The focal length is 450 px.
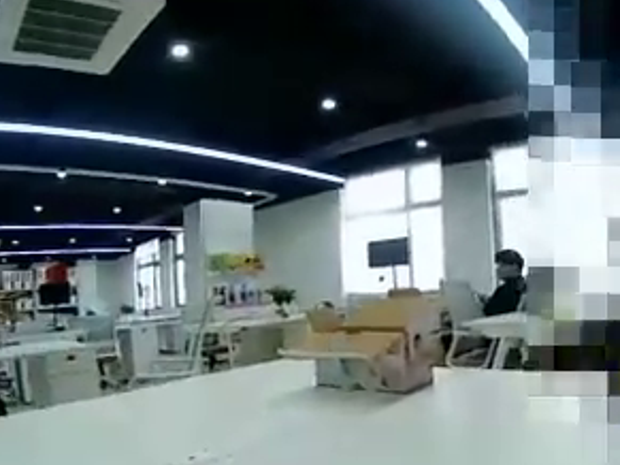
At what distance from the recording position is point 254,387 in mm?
1031

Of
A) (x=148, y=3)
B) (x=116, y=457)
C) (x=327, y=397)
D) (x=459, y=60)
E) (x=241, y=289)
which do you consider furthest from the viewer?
(x=241, y=289)

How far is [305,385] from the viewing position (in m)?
1.02

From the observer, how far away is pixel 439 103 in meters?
4.43

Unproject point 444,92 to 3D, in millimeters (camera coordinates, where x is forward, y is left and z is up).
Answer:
(4210, -1238, 1423)

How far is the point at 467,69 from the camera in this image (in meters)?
3.74

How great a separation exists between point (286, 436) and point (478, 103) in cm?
444.0

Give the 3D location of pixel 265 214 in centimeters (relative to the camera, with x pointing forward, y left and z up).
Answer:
(740.6, 74.3, 30.6)

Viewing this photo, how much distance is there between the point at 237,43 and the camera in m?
3.31

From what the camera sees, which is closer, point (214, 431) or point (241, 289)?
point (214, 431)

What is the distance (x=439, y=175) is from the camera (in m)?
5.69

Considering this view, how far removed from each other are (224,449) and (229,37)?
3213mm

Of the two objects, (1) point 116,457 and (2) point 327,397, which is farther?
(2) point 327,397

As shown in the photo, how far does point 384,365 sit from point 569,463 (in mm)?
481

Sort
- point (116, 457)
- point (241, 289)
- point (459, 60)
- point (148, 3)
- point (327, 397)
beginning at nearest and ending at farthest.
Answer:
point (116, 457) < point (327, 397) < point (148, 3) < point (459, 60) < point (241, 289)

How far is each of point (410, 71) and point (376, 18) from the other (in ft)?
2.88

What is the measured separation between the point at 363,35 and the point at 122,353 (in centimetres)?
464.5

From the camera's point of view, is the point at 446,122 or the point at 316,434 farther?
the point at 446,122

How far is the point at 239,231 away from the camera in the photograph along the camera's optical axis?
5.45 metres

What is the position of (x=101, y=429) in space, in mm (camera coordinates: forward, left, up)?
(719, 413, -326)

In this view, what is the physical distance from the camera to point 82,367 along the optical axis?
9.546 feet

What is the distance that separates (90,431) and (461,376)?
798 millimetres

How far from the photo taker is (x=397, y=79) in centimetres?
399.1
